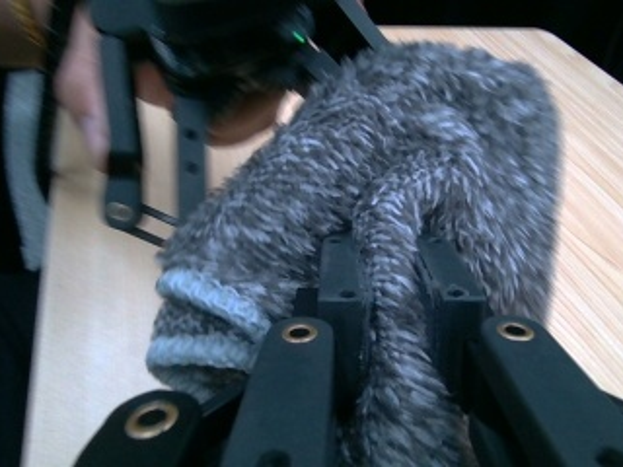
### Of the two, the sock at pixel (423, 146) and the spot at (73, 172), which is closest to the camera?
The sock at pixel (423, 146)

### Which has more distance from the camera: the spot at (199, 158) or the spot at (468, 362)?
The spot at (199, 158)

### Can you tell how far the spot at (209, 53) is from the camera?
Roughly 126 millimeters

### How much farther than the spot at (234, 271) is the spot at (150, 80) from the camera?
Roughly 55 millimeters

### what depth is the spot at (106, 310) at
Roughly 227 millimeters

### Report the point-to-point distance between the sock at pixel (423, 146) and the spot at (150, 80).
Roughly 101 millimeters

